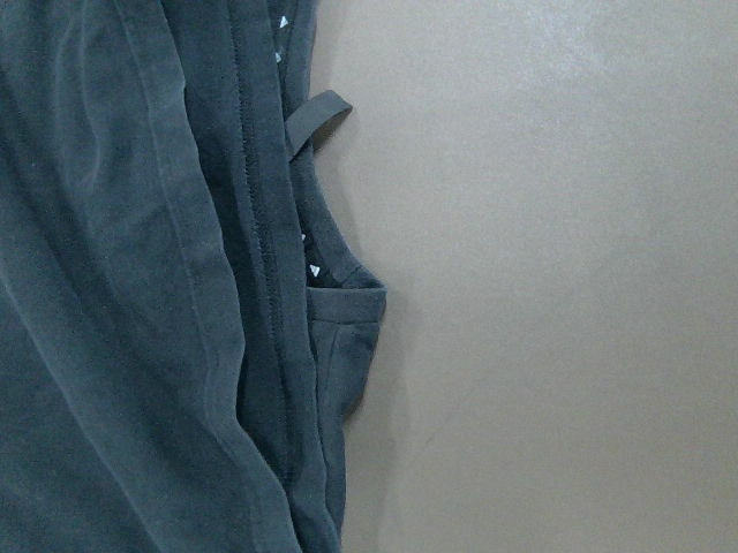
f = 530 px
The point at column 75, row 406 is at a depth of 24 centimetres.
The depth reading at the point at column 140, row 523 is 24 centimetres.
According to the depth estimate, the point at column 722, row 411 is 21 centimetres from the camera.
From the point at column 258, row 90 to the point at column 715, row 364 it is 24 centimetres.
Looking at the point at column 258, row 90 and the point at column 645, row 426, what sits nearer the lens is the point at column 645, row 426.
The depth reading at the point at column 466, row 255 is 24 centimetres.
